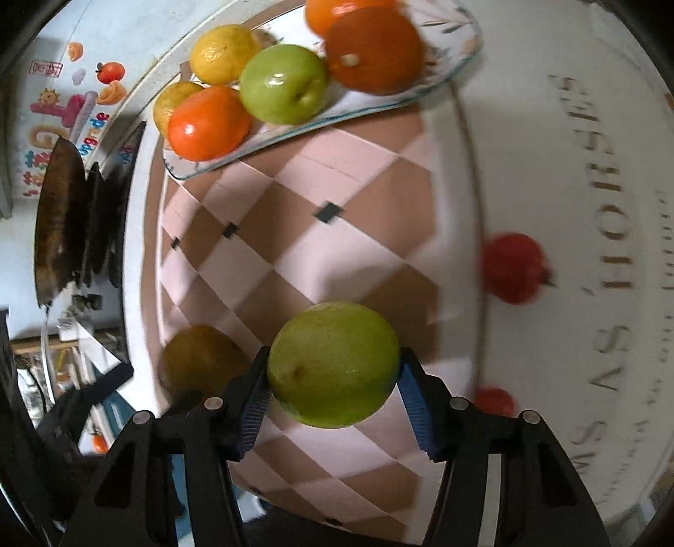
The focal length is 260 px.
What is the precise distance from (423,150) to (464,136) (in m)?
0.03

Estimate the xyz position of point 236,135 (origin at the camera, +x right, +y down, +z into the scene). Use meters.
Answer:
(-0.065, -0.100, 0.143)

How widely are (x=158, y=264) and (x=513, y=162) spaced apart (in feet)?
1.05

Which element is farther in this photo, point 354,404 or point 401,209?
point 401,209

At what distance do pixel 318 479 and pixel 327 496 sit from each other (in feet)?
0.07

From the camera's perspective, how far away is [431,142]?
0.395 feet

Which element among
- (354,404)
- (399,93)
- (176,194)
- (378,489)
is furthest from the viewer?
(176,194)

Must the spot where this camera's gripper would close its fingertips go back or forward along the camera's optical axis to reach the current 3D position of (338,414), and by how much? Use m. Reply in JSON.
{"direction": "back", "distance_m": 0.046}

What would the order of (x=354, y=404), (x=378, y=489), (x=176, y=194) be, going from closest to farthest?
(x=354, y=404) → (x=378, y=489) → (x=176, y=194)

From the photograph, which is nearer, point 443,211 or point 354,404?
point 354,404

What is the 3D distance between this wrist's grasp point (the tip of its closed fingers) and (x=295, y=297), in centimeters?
4.9

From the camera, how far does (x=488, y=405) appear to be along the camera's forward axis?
0.316 ft

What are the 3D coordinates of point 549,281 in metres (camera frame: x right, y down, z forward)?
(0.093, -0.002, 0.084)

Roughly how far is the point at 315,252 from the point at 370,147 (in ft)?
0.23

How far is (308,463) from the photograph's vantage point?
0.528 ft

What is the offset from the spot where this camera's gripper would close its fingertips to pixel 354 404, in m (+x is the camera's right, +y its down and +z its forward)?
(0.006, 0.004, -0.046)

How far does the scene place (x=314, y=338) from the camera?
86 millimetres

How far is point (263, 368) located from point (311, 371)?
26 mm

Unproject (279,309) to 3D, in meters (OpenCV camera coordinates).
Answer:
(-0.036, 0.015, 0.164)

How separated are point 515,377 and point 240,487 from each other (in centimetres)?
26.9

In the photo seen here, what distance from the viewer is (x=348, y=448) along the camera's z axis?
0.482ft

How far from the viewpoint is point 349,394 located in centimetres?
8.2

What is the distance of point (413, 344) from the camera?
0.426 ft

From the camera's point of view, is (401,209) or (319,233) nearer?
(401,209)

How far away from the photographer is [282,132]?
0.13 m

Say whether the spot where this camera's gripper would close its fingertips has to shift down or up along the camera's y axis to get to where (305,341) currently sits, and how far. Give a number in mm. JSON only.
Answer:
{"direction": "up", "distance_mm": 18}

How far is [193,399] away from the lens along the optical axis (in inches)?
4.64
